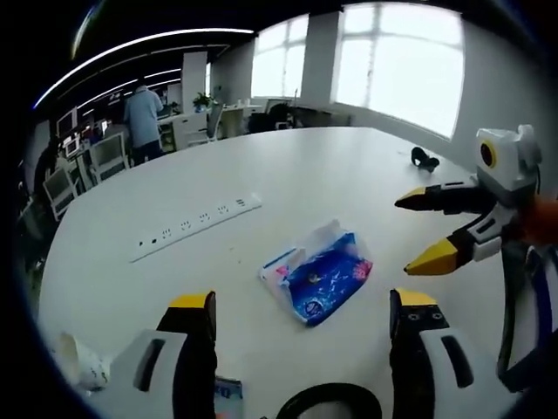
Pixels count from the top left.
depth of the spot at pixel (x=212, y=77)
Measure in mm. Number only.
4399
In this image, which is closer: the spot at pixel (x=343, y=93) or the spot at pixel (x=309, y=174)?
spot at pixel (x=309, y=174)
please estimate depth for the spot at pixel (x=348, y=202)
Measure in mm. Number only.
410
